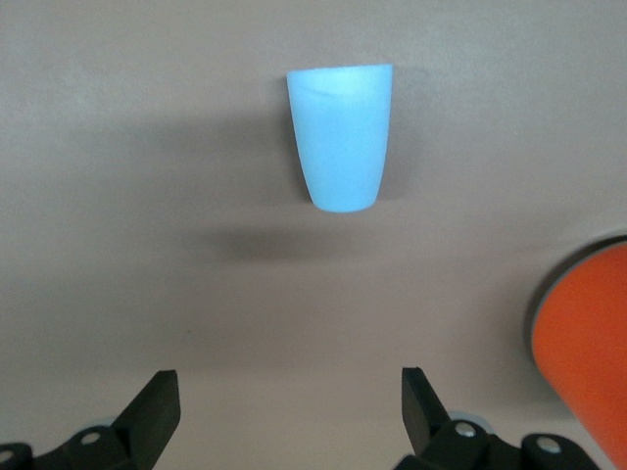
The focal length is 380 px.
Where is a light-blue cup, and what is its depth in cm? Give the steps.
Pixel: (340, 105)
Endpoints: (339, 68), (349, 211)
Size in the image = √((349 − 339)² + (211 − 68)²) = 143 px
Physical size ≈ 10.3 cm
Depth = focal length × physical size ÷ size in the image = 380 × 10.3 ÷ 143 = 27.4 cm
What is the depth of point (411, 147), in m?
0.323
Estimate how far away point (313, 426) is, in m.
0.435
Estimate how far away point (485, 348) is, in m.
0.383
